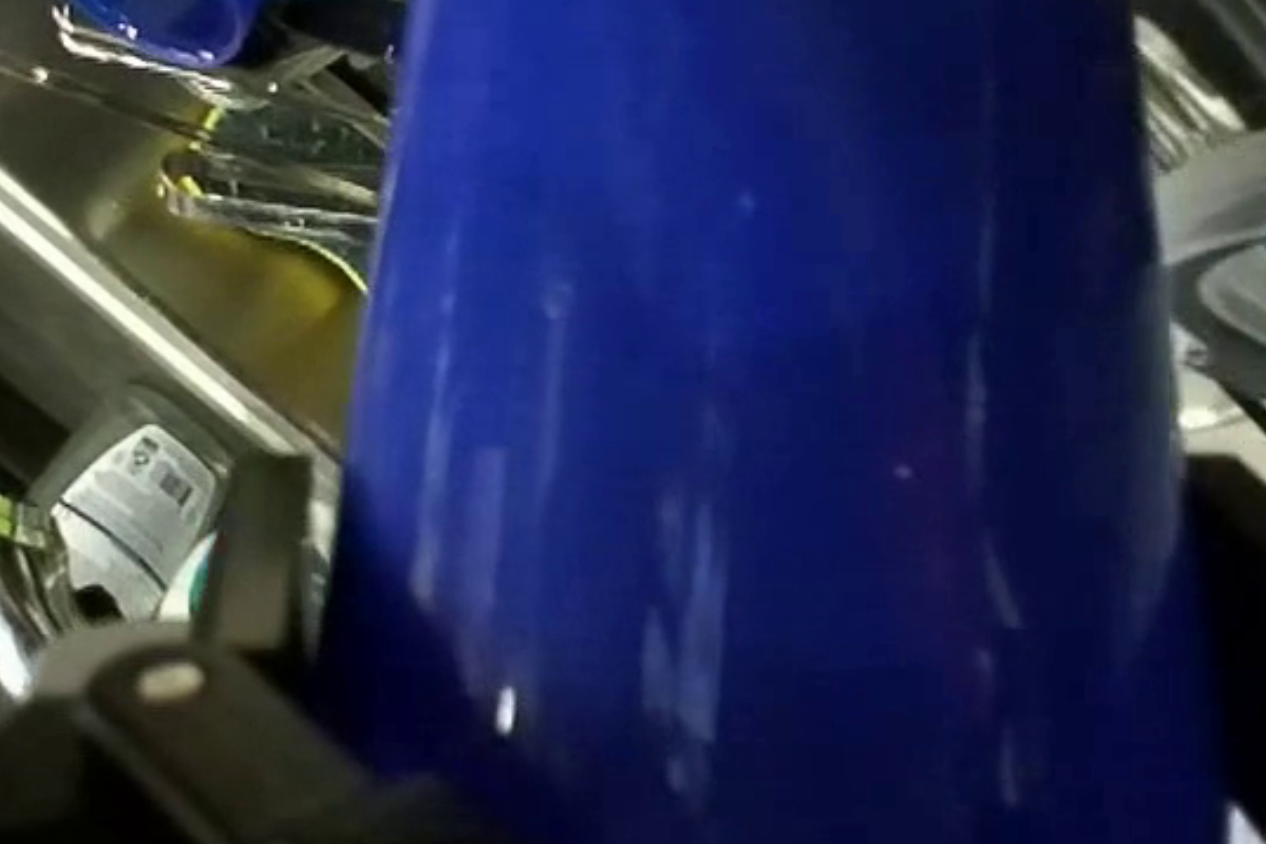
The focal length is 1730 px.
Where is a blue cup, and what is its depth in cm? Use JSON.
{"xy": [765, 621], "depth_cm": 11.7}
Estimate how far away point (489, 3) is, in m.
0.15
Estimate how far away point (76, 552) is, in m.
0.78
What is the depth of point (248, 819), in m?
0.10
